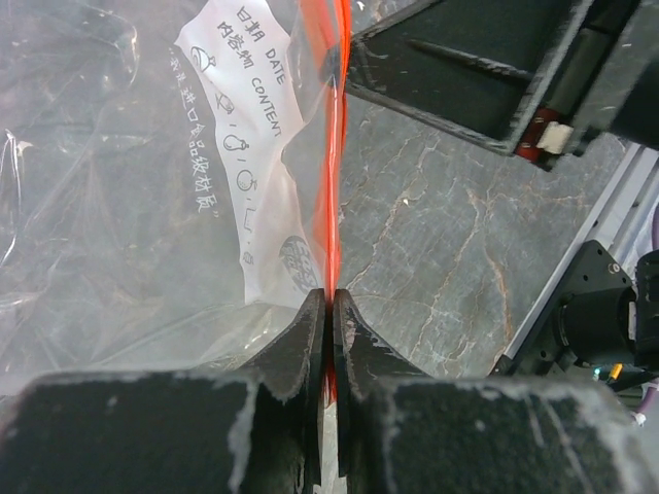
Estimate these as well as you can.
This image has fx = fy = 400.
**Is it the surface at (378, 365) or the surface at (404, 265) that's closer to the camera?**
The surface at (378, 365)

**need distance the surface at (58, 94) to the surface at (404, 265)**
10.9 inches

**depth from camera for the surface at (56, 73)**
10.6 inches

